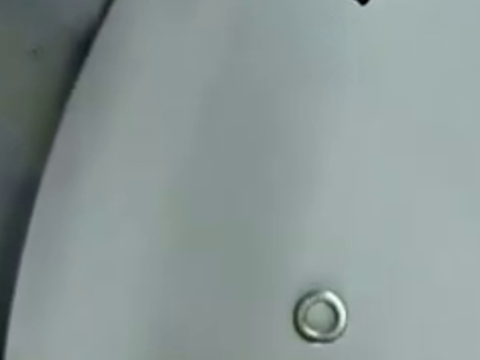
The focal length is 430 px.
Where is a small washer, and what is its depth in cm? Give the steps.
Pixel: (318, 302)
Edges: (293, 316), (346, 316)
Size in the image = 346 - 293 = 53 px
Physical size: about 1.9 cm
Distance from the camera = focal length * physical size / size in the image = 430 * 1.9 / 53 = 15.4 cm
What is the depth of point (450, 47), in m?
0.18
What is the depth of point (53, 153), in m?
0.17
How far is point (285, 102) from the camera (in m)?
0.17
